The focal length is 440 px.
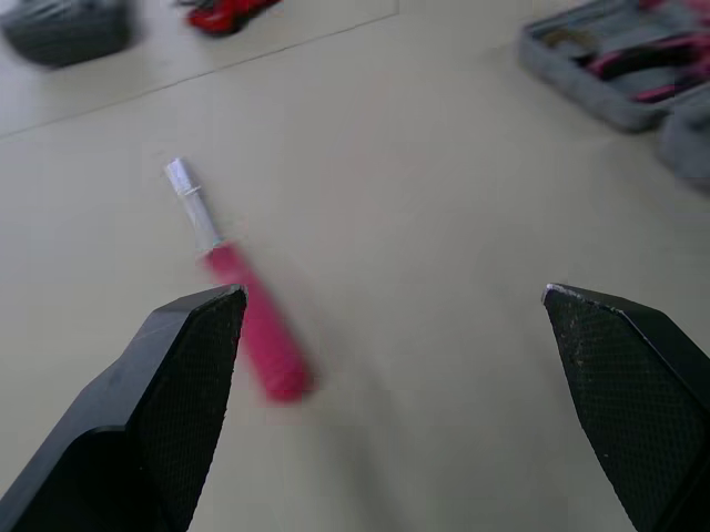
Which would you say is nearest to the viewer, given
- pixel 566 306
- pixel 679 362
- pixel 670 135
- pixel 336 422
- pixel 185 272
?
pixel 679 362

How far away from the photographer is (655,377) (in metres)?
0.065

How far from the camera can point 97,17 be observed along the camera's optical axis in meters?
0.353

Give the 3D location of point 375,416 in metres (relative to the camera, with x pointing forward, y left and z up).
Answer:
(0.164, -0.008, -0.058)

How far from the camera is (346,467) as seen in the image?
0.150 m

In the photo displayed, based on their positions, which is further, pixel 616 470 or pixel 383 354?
pixel 383 354

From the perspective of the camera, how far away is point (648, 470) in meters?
0.065

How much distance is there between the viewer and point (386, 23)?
0.357 m

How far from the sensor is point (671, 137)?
0.799 ft

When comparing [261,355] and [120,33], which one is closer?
[261,355]

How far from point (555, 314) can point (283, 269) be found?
0.140 metres

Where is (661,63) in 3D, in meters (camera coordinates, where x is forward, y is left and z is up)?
(0.288, -0.204, 0.131)

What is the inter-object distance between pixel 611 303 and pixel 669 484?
1.23 inches

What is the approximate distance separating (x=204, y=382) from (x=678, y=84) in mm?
329

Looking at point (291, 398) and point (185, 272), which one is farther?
point (185, 272)

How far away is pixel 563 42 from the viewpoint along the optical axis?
307mm

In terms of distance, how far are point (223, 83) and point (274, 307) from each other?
205 mm

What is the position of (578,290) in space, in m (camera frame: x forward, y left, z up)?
(0.095, -0.049, -0.006)

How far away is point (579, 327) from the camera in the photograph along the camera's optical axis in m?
0.088

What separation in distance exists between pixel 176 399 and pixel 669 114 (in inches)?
11.99

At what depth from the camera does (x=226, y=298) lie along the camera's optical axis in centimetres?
8.7

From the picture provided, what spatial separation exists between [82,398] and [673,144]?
0.296 m

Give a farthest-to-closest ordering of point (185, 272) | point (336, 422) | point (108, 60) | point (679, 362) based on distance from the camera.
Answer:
point (108, 60) > point (185, 272) > point (336, 422) > point (679, 362)
